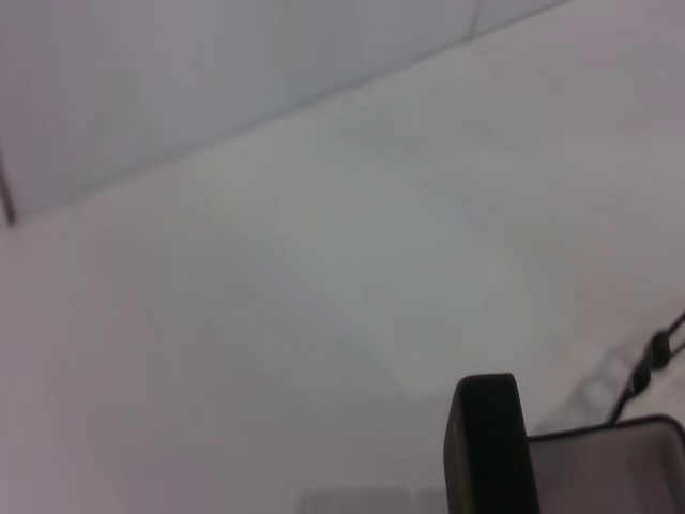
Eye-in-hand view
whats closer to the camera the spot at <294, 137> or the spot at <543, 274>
The spot at <543, 274>
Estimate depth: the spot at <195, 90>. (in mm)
413 millimeters
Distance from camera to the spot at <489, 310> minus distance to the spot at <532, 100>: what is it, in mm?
-158 millimeters
